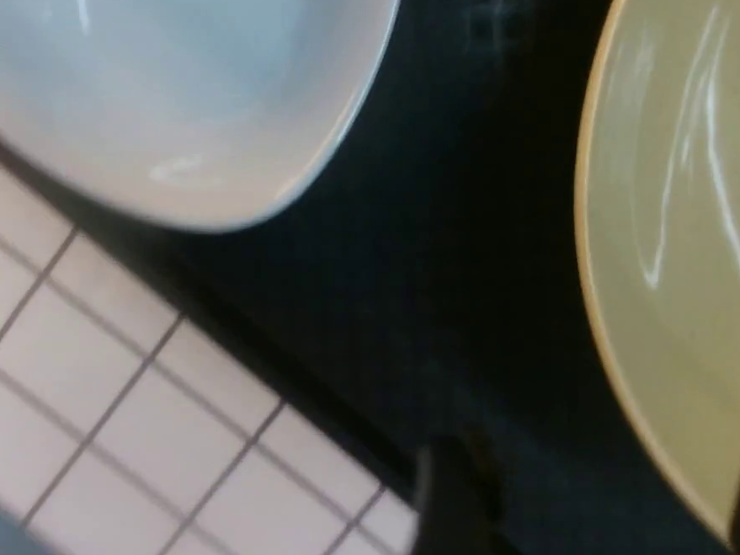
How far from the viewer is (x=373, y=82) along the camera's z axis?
25.3 cm

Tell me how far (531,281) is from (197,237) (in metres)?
0.12

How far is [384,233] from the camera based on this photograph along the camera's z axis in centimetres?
26.4

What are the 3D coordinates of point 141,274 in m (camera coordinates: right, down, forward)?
(-0.082, -0.001, 0.268)

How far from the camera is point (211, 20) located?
0.25 m

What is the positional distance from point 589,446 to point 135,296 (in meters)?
0.17

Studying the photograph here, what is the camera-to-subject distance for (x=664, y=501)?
0.28m

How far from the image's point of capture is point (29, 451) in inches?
11.32

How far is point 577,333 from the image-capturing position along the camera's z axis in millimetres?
271

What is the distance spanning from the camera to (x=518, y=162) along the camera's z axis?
259 mm

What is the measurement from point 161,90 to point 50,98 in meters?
0.04

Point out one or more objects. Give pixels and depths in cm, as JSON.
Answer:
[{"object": "wide tan-yellow bowl", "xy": [721, 227], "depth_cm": 25.8}]

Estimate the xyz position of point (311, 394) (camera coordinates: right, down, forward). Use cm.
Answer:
(-2.2, 4.3, 27.8)

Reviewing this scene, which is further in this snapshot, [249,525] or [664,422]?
[249,525]

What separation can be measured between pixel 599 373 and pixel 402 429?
72 millimetres

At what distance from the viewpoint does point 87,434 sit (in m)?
0.29
